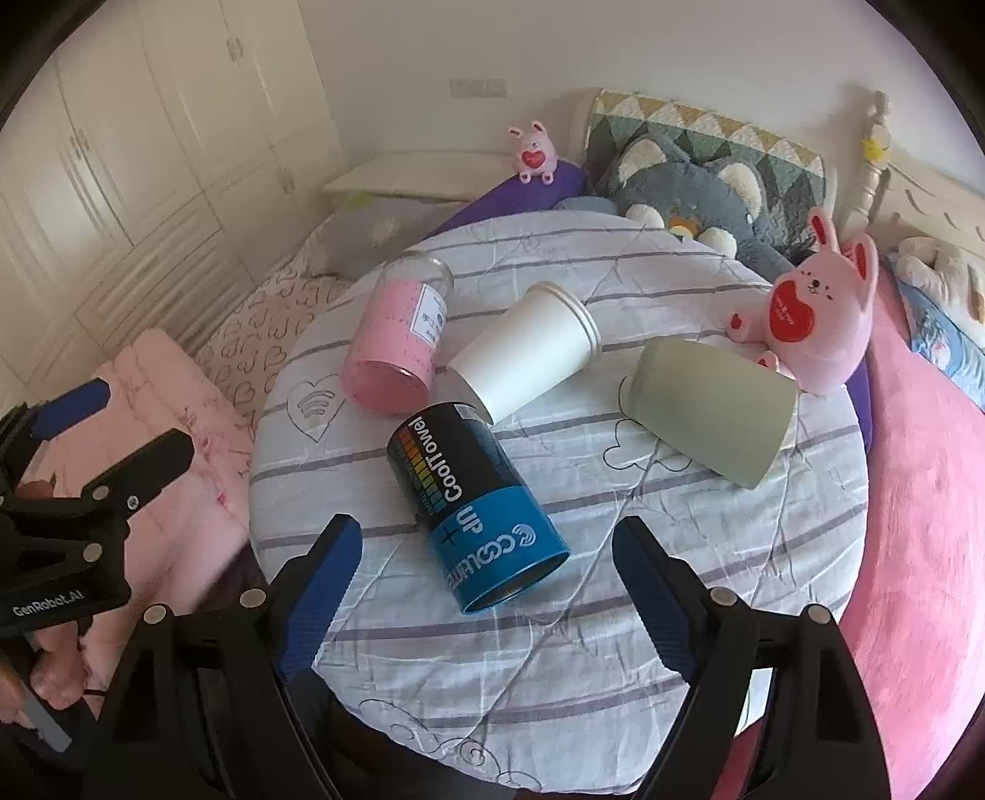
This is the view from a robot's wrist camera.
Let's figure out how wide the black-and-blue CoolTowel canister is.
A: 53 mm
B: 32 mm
A
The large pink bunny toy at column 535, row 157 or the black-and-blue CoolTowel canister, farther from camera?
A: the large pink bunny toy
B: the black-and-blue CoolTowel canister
A
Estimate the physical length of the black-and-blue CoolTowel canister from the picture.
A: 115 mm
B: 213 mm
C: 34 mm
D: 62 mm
A
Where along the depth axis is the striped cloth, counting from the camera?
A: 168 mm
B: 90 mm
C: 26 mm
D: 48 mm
A
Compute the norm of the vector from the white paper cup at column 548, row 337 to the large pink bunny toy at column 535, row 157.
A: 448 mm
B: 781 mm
B
